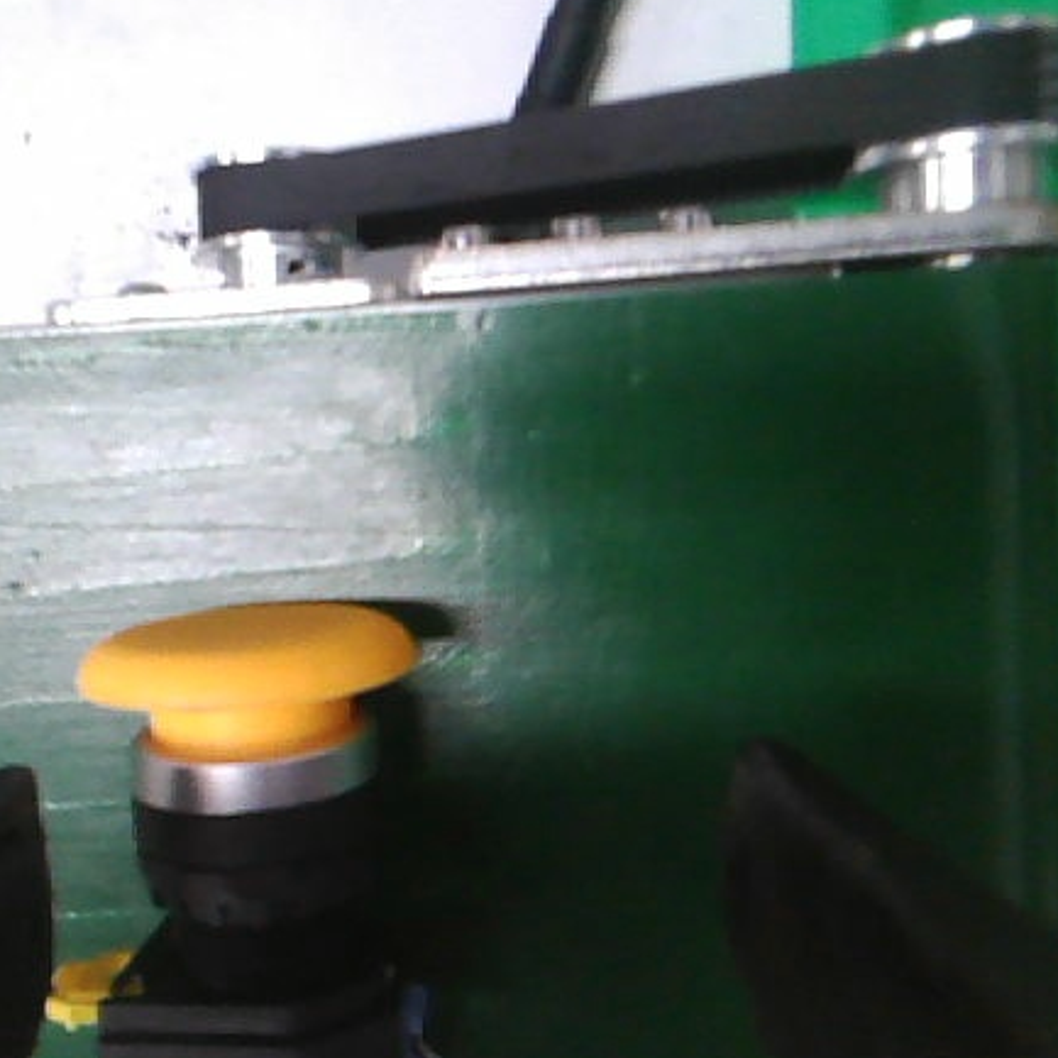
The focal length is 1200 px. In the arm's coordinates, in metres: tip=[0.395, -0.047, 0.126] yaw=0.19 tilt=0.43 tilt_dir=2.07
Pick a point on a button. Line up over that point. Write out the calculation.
Button: at (250, 805)
Going straight down, the gripper lands at: (450, 774)
Gap right in the picture ≈ -0.021 m
Gap up in the picture ≈ 0.000 m
Picture right, in the arm's axes = (cos(yaw), sin(yaw)) = (cos(0.19), sin(0.19)) = (0.982, 0.189)
Picture up, in the arm's axes = (-sin(yaw), cos(yaw)) = (-0.189, 0.982)
Move = gap right × picture right + gap up × picture up = -0.021 × (0.982, 0.189) + 0.000 × (-0.189, 0.982) = (-0.021, -0.004) m
Target = tip + move = (0.395, -0.047) + (-0.021, -0.004) = (0.374, -0.051) m
Distance to move = √((-0.021)² + (-0.004)²) = 0.021 m
Lined up to begin with (within 0.02 m)? 0.021 ≥ 0.02, so no
